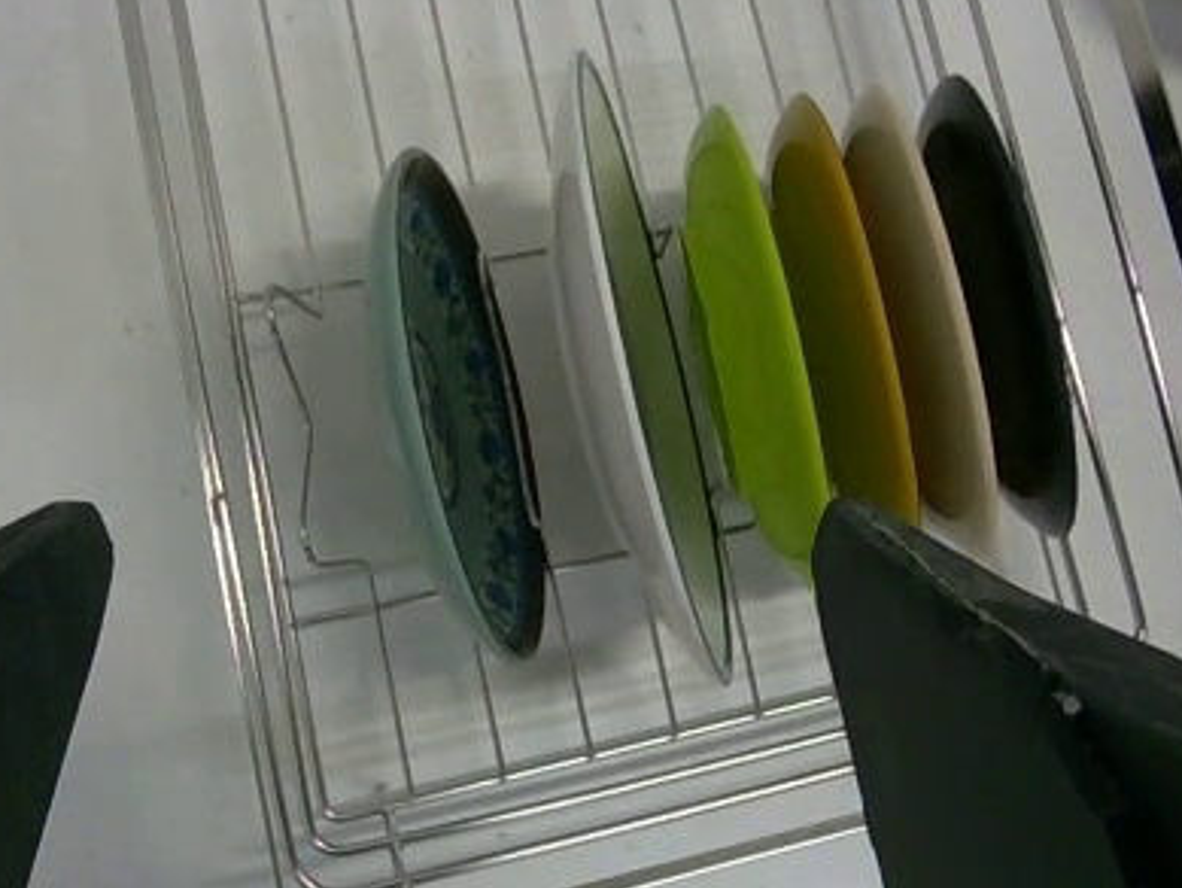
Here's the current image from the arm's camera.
1. If the robot grabbed at the view's centre and missed the dark plate at (973, 180), on which side of the dark plate at (973, 180) did that attempt land, left or right?
A. left B. right
A.
2. Cutting the print down the middle and keeping only the left piece, would you still have most of the tan plate at (928, 317)?
A. yes B. no
B.
3. In normalised coordinates running from -1 at the right edge to +1 at the left edge, is the dark plate at (973, 180)'s horizontal coordinate positive or negative?
A. negative B. positive
A.
4. Suppose the tan plate at (928, 317) gets flicked horizontally so it crosses the whole picture before leaving. Does it go left or right?
A. right B. left
B.
